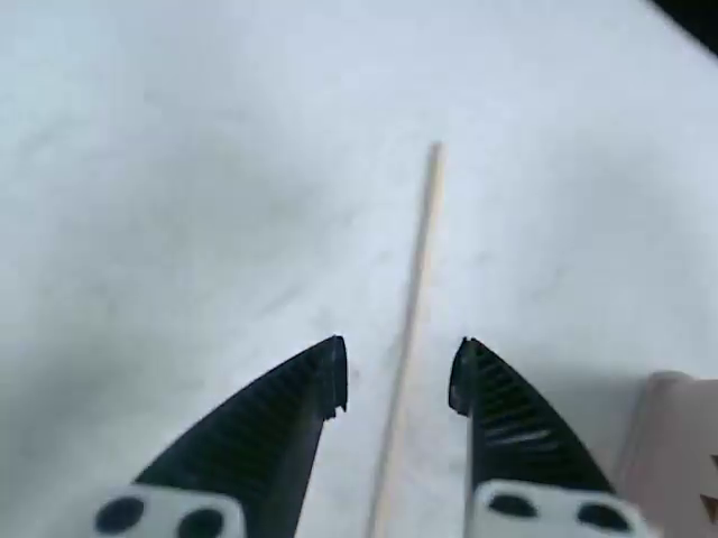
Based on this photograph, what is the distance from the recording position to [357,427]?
0.759 ft

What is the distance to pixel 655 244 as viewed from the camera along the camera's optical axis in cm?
27.4

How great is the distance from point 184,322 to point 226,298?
0.068ft

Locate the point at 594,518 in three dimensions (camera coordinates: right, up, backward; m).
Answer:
(0.036, -0.038, -0.076)

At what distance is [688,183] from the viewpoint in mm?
286

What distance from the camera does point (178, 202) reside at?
0.243 metres

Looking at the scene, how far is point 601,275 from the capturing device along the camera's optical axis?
26.6 centimetres

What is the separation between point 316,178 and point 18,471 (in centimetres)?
18.0

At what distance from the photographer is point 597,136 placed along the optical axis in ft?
0.934

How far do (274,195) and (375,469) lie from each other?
136 mm

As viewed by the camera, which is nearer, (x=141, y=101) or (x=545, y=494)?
(x=545, y=494)

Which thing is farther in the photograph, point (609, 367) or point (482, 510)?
point (609, 367)

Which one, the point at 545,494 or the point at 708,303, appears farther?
the point at 708,303

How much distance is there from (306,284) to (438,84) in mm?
132

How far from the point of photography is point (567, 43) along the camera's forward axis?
0.296m

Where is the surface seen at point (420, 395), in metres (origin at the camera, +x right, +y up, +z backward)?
(0.031, -0.062, -0.239)

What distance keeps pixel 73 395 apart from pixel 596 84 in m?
0.311

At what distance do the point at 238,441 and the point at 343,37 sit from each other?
24.0 centimetres

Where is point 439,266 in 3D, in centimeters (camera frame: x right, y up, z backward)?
(4.3, -0.2, -25.4)

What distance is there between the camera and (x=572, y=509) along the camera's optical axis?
0.077m

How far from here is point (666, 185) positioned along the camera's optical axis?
0.931 feet
